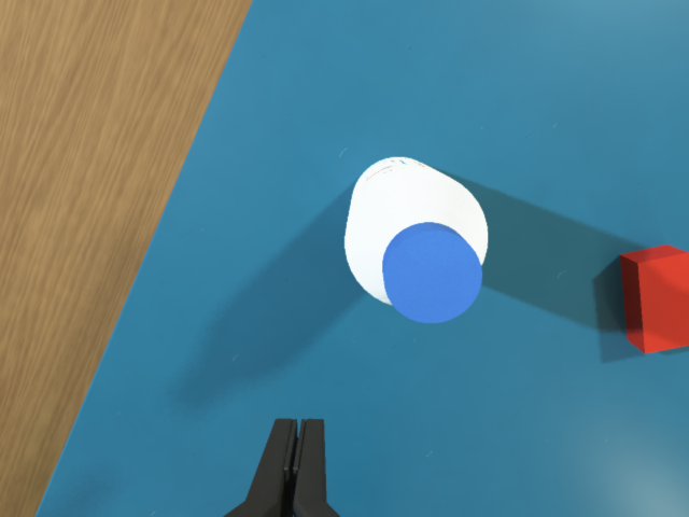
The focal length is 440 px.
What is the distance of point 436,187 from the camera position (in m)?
0.162

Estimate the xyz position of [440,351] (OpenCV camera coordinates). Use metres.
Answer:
(0.067, 0.064, 0.303)

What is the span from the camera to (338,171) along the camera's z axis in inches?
10.70

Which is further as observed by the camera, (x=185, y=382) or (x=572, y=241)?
(x=185, y=382)

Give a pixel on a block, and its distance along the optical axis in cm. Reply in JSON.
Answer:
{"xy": [656, 297], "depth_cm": 26.6}

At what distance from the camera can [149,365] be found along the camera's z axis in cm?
31.5

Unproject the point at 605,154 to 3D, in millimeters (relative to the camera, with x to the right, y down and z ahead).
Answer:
(157, -62, 262)

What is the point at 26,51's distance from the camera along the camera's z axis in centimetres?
109.2

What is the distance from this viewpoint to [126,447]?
0.336 m

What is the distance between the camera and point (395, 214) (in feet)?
0.506

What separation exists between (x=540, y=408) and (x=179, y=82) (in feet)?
3.634

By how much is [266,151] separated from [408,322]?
0.479 feet

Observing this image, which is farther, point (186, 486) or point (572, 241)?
point (186, 486)

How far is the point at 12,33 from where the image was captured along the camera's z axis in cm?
108.2

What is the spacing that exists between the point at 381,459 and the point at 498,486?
9.2cm

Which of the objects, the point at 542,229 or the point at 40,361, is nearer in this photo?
the point at 542,229

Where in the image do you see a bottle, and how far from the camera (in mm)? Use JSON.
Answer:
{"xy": [420, 252], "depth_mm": 132}

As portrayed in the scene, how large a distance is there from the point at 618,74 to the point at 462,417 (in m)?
0.241

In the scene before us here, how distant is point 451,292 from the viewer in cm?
13.5
